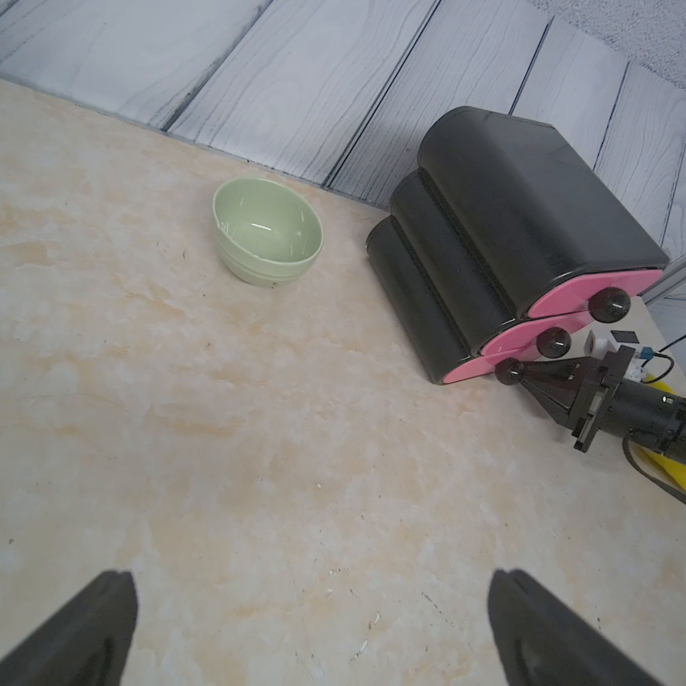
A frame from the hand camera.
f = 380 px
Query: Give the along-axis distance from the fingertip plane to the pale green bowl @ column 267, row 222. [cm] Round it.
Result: Estimated 37 cm.
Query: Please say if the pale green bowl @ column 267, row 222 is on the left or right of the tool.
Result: I'm going with left.
